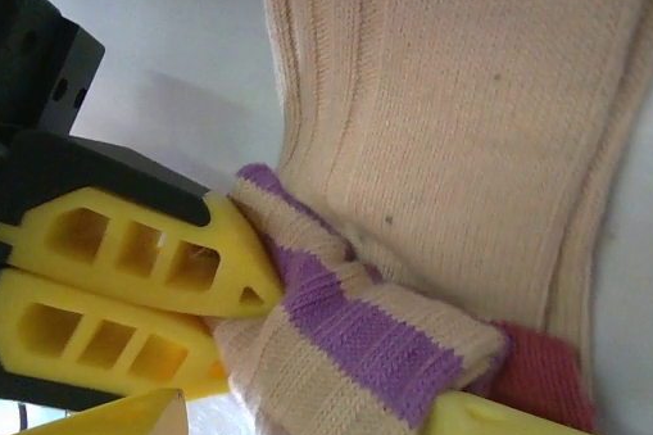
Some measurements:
- I need the approach-axis distance from the fingertips to the tan sock seen at x=456, y=63.
Options: 71 millimetres | 37 millimetres | 19 millimetres
- 37 millimetres
- Looking at the image, how far left or right of the fingertips is the tan sock seen at x=456, y=63?
Options: left by 30 millimetres | right by 30 millimetres
- right by 30 millimetres
- wrist view, how much up or down to line the jaws with the tan sock seen at x=456, y=63?
Options: up by 57 millimetres | down by 57 millimetres
- up by 57 millimetres
